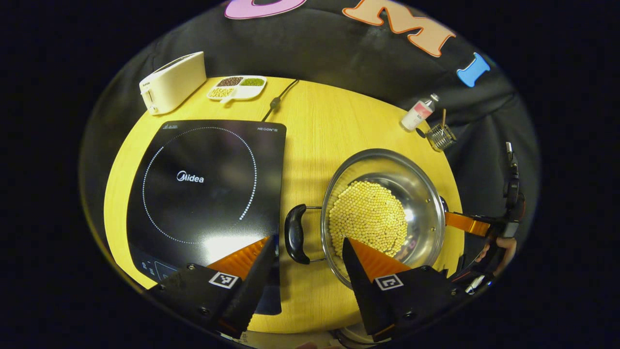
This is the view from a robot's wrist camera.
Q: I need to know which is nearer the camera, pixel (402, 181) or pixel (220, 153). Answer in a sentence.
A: The nearer to the camera, of pixel (402, 181) and pixel (220, 153), is pixel (220, 153).
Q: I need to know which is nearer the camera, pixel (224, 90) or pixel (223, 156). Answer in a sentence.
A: The nearer to the camera, of pixel (224, 90) and pixel (223, 156), is pixel (223, 156).
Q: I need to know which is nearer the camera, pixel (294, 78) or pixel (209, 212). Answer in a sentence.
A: The nearer to the camera, of pixel (294, 78) and pixel (209, 212), is pixel (209, 212).
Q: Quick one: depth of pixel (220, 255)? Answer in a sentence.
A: In this image, the depth of pixel (220, 255) is roughly 13.0 centimeters.
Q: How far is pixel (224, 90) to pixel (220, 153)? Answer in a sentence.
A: A string stretched from pixel (224, 90) to pixel (220, 153) would measure 28.2 centimeters.
